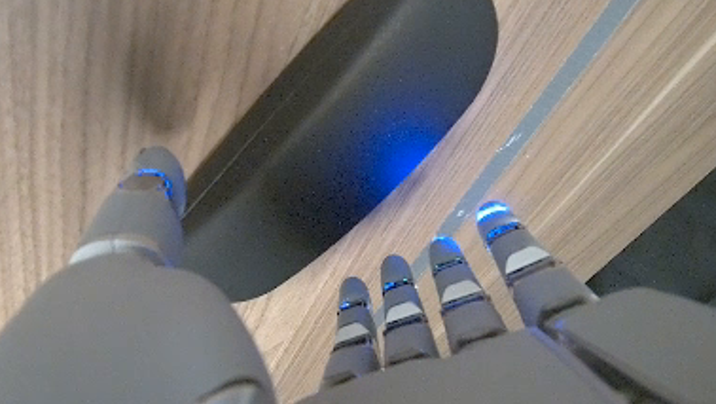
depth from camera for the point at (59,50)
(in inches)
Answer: 4.9 in.
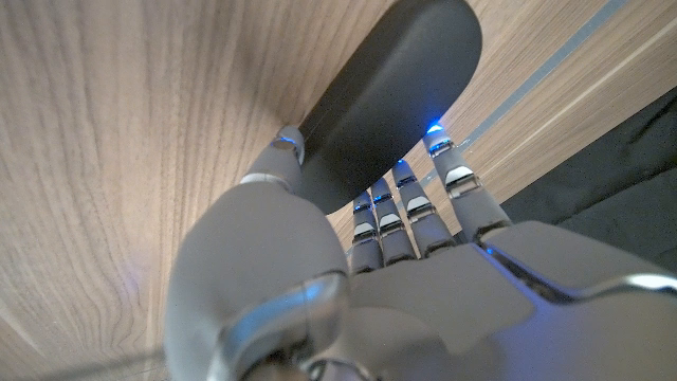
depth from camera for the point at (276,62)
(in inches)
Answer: 4.8 in.
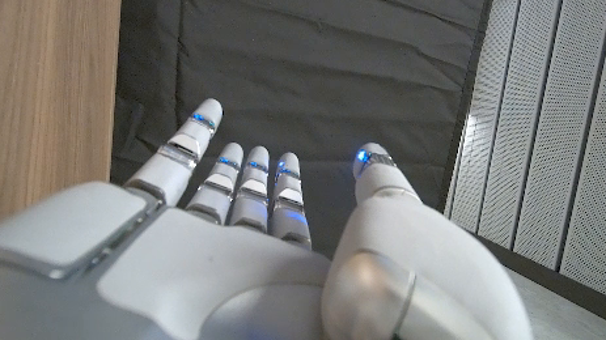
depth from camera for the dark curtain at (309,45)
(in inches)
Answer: 24.6 in.
